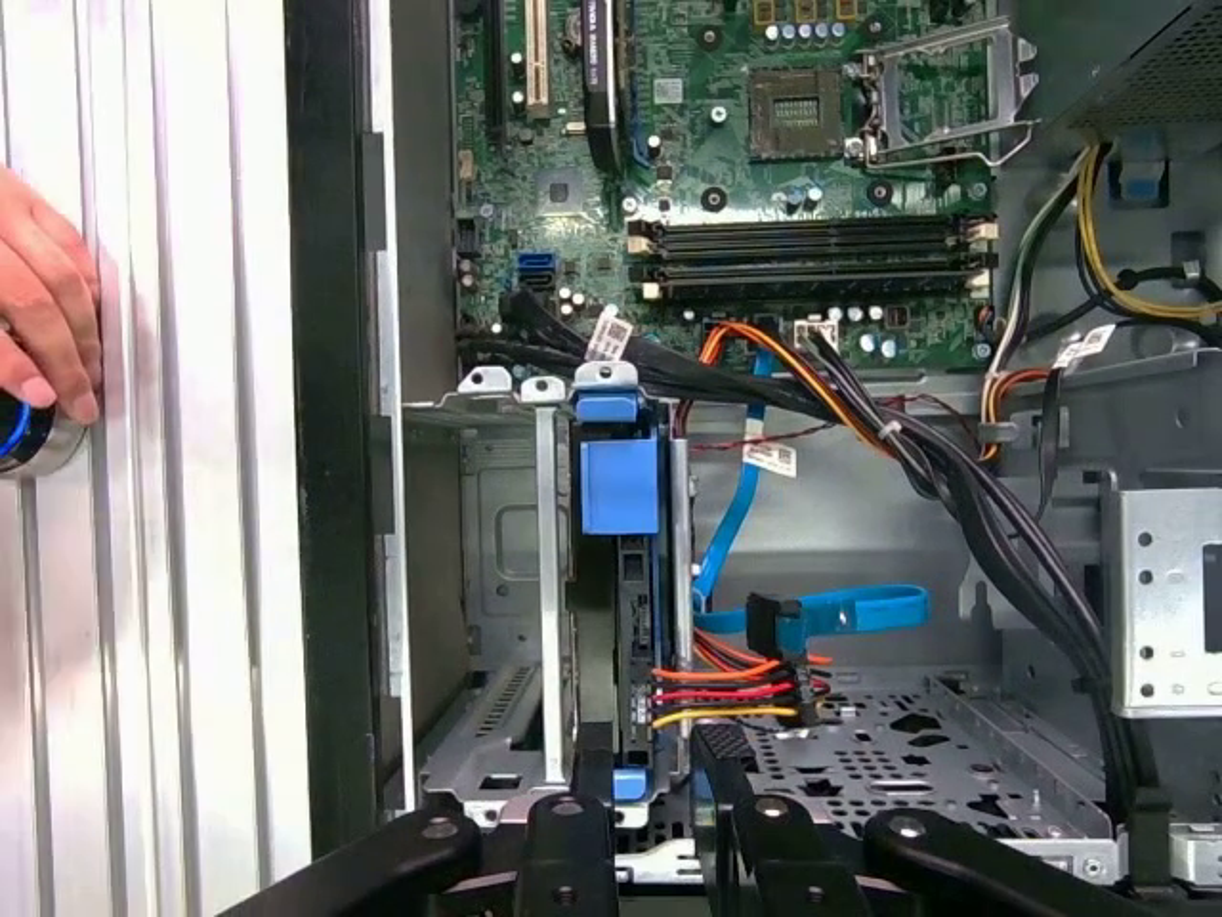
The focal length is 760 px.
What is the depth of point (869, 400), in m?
0.292
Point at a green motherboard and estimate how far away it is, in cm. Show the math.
Location: (732, 180)
Endpoints: (457, 184), (991, 184)
Size in pixels = 991 - 457 = 534 px
Physical size: about 24.5 cm
Depth = focal length * physical size / size in pixels = 760 * 24.5 / 534 = 34.9 cm
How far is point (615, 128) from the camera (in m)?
0.292
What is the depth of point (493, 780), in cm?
23.1
